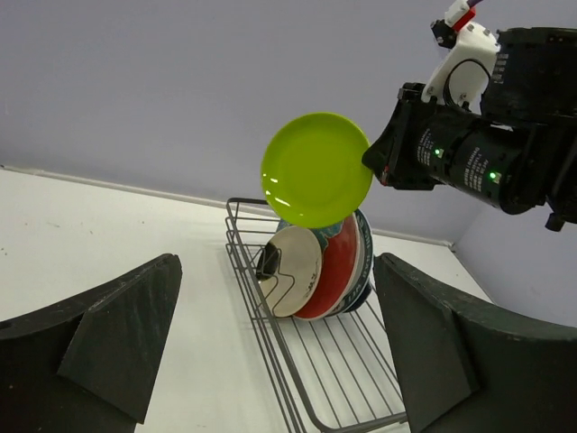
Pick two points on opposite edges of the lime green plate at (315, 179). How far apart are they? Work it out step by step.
Physical size ≈ 14.7 cm
Edge pixels: (309, 113), (322, 226)
Apparent size = √((322 - 309)² + (226 - 113)²) = 114 px
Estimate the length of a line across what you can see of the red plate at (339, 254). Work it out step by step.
Physical size ≈ 15.7 cm
Edge pixels: (313, 318), (355, 223)
Apparent size = √((355 - 313)² + (318 - 223)²) = 104 px
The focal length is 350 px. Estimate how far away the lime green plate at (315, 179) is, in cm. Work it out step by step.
Depth = focal length × physical size / apparent size = 350 × 14.7 / 114 = 45.1 cm
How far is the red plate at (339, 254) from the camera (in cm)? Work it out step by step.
Depth = focal length × physical size / apparent size = 350 × 15.7 / 104 = 52.8 cm
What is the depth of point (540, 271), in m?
0.86
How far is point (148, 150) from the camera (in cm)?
70.2
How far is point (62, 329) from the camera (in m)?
0.07
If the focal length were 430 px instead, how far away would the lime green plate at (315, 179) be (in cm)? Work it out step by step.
Depth = focal length × physical size / apparent size = 430 × 14.7 / 114 = 55.4 cm
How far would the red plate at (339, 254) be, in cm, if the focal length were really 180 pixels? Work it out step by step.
Depth = focal length × physical size / apparent size = 180 × 15.7 / 104 = 27.2 cm
